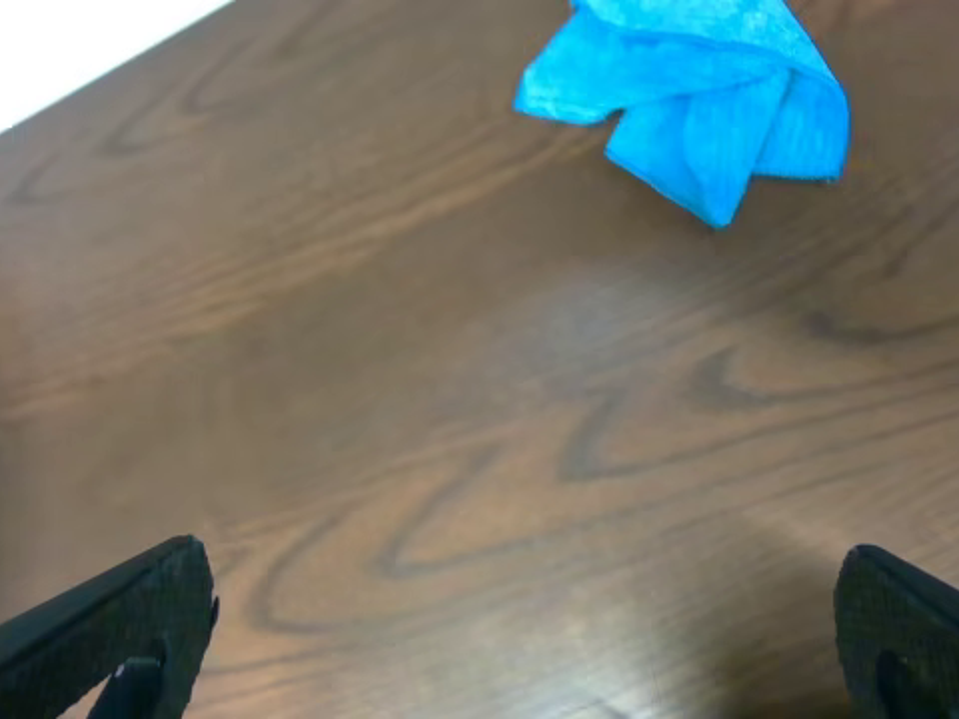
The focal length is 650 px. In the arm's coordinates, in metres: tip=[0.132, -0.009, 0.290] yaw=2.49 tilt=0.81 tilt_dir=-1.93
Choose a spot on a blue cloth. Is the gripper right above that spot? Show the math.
Blue cloth: at (712, 70)
Going straight down, the gripper lands at: (673, 584)
Offset right in the image ~ 0.051 m
Offset up in the image ~ 0.323 m
Image right, in the arm's axes = (cos(yaw), sin(yaw)) = (cos(2.49), sin(2.49)) = (-0.795, 0.606)
Image up, in the arm's axes = (-sin(yaw), cos(yaw)) = (-0.606, -0.795)
Move = offset right * image right + offset up * image up = 0.051 * (-0.795, 0.606) + 0.323 * (-0.606, -0.795) = (-0.236, -0.226) m
Goal = tip + move = (0.132, -0.009) + (-0.236, -0.226) = (-0.104, -0.235) m
Length of the move = sqrt((-0.236)**2 + (-0.226)**2) = 0.327 m
Lined up (within 0.02 m)? 0.327 >= 0.02, so no
